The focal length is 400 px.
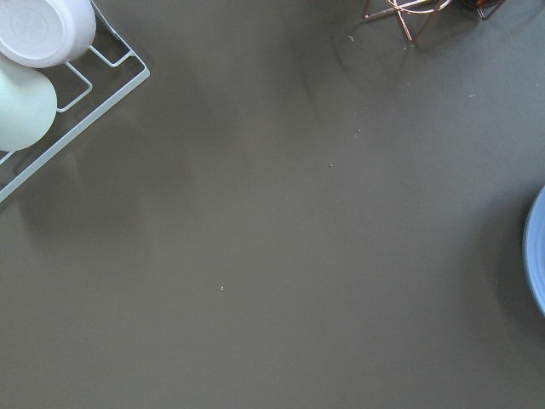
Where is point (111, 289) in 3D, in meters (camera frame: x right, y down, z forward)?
(-0.163, 0.084, 0.402)

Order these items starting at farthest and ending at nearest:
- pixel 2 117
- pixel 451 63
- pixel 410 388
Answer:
pixel 451 63
pixel 410 388
pixel 2 117

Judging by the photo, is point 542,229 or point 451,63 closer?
point 542,229

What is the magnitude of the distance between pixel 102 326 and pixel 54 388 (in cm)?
7.5

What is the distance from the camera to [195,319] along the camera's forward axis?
399 mm

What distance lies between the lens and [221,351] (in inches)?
15.56

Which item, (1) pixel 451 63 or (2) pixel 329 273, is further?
(1) pixel 451 63

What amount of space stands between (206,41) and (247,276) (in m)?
0.260

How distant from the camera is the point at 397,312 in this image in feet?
1.319

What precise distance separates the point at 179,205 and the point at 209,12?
21.9 cm

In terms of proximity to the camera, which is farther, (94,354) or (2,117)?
(94,354)

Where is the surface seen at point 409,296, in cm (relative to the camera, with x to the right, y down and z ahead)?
(14.0, 9.2, 40.4)

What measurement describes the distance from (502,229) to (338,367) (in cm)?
22.4

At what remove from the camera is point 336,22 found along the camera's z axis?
0.441 m

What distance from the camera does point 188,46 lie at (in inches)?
17.10

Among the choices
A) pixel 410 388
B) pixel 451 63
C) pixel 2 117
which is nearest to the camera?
pixel 2 117

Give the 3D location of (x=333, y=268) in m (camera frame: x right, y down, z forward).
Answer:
(0.063, 0.064, 0.407)

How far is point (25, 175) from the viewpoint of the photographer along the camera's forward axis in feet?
1.345

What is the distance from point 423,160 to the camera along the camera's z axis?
16.63 inches

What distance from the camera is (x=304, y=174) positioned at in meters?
0.419

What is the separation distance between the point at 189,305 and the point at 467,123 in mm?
353

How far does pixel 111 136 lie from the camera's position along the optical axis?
1.382 ft

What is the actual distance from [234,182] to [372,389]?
25.1 centimetres
